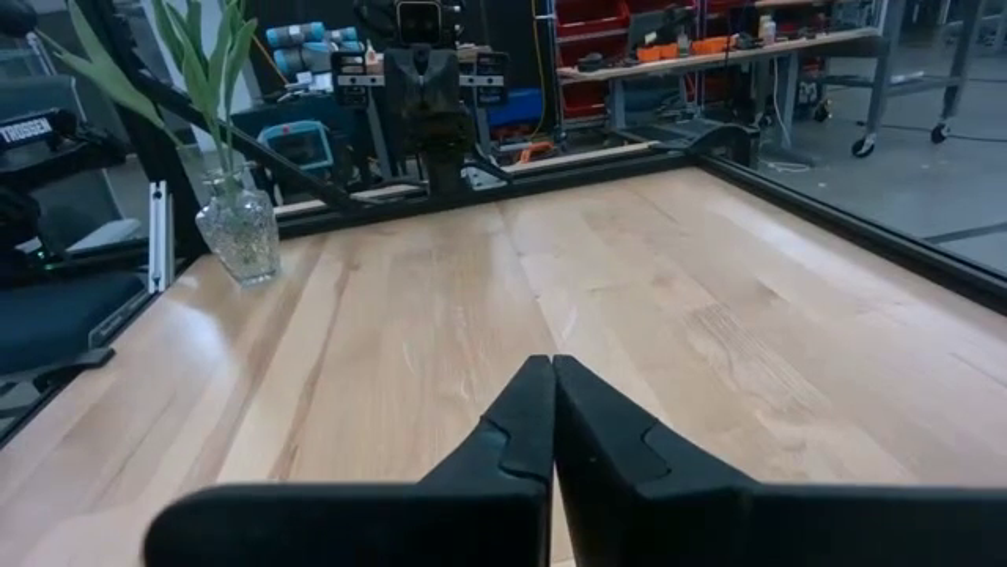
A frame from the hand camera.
object length the vase	0.124 meters
